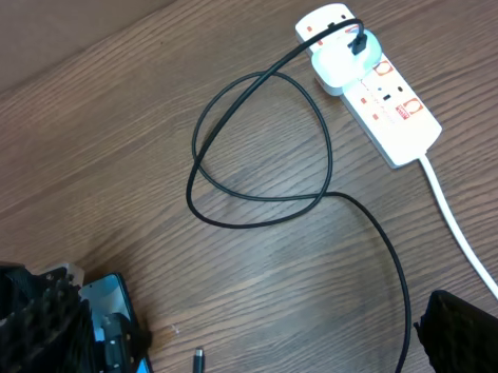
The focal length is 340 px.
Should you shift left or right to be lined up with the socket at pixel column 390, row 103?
right
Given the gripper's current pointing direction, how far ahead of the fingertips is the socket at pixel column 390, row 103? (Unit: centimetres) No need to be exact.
30
